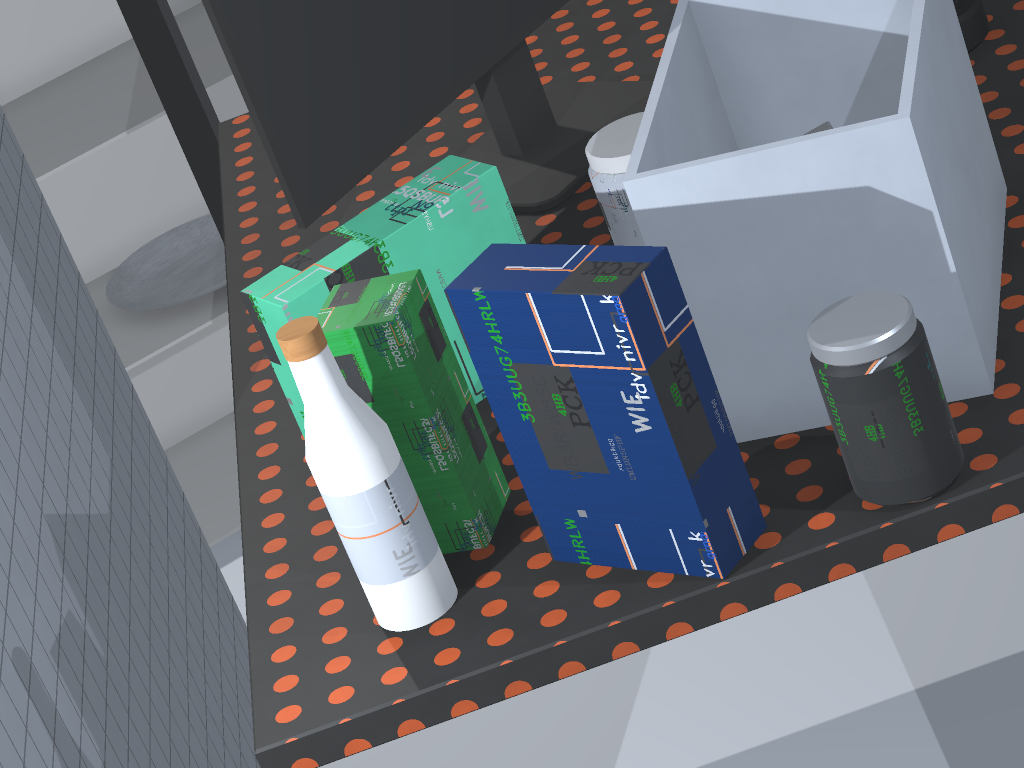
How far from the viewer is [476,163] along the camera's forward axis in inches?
84.96

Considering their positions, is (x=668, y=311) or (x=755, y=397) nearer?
(x=668, y=311)

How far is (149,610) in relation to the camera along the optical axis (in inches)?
105.96

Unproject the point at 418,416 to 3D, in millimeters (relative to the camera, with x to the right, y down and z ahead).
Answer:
(-65, 23, 1941)

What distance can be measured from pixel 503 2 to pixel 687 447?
2.553ft

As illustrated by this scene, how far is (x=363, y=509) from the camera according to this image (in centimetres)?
188.5

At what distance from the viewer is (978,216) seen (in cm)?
202.7

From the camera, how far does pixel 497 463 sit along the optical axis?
2032 mm

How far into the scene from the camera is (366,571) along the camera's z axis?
1.916 m

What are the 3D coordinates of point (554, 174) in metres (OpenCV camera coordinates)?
(0.037, -0.185, 2.473)

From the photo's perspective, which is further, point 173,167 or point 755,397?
point 173,167

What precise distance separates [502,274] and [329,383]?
138mm

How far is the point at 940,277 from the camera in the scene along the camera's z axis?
74.67 inches

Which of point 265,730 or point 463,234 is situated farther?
point 463,234

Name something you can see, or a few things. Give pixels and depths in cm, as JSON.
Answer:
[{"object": "bottle", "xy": [366, 489], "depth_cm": 187.9}, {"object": "box", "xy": [608, 406], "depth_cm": 181.8}]

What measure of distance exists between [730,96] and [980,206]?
0.237 m

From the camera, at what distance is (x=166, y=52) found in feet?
10.596

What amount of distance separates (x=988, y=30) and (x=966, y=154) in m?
0.436
